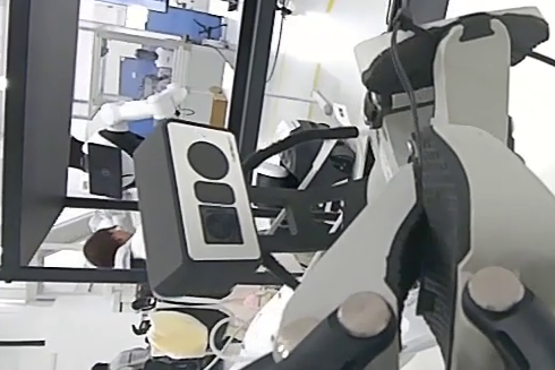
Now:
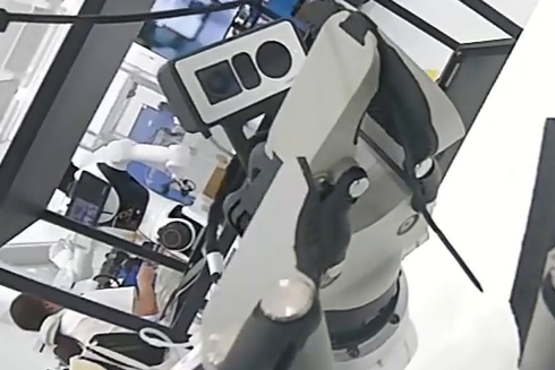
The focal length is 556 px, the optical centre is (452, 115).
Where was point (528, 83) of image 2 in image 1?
out of view
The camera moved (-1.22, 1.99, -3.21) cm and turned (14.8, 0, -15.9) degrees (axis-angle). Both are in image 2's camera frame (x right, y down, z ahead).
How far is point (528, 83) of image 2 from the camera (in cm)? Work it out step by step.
Match in image 1: out of view, so can't triangulate
Depth by eye: about 55.3 cm
